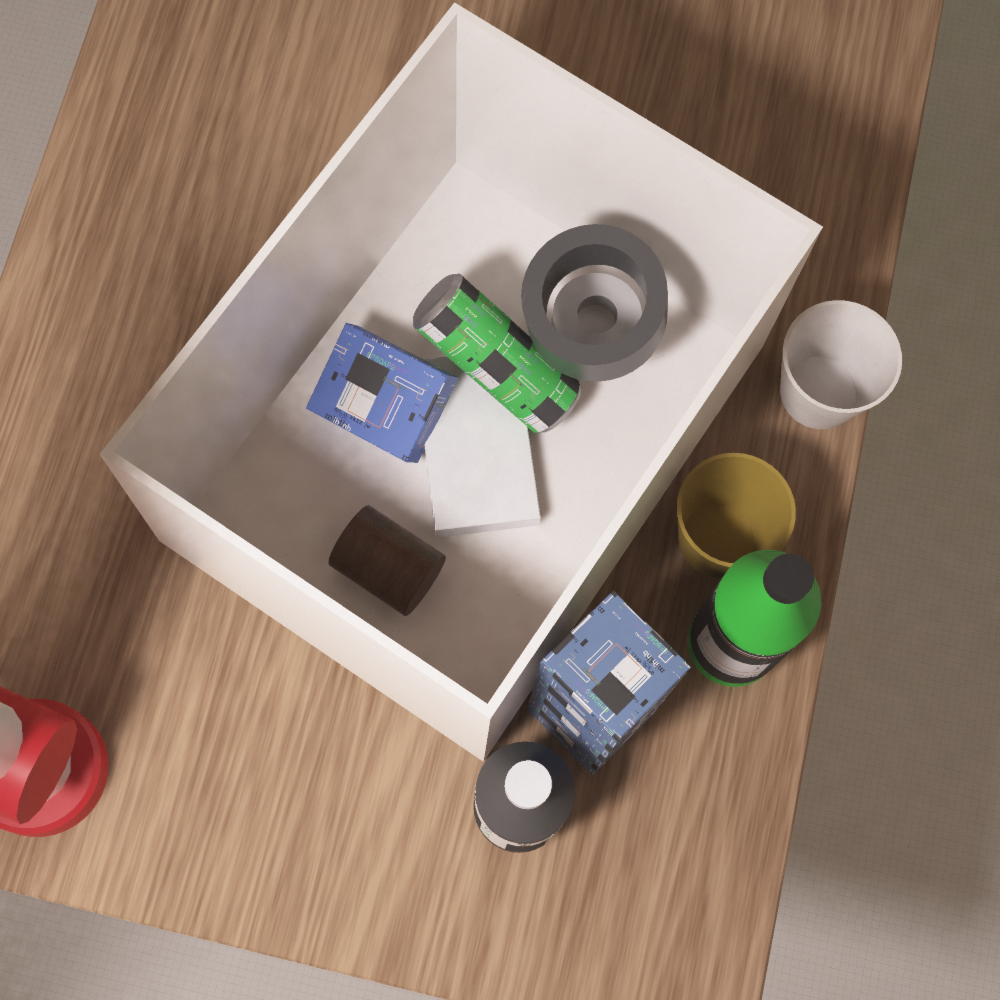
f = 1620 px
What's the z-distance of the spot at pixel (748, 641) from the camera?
1.08 m

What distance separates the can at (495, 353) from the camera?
1.20 m

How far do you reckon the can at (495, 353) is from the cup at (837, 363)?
0.29 m

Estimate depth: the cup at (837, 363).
1.29 m

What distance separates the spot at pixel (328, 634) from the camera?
1.11 m

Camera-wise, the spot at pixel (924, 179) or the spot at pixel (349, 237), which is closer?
the spot at pixel (349, 237)

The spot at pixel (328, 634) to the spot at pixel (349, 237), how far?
0.30 m

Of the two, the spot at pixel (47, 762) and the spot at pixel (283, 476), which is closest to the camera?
the spot at pixel (47, 762)

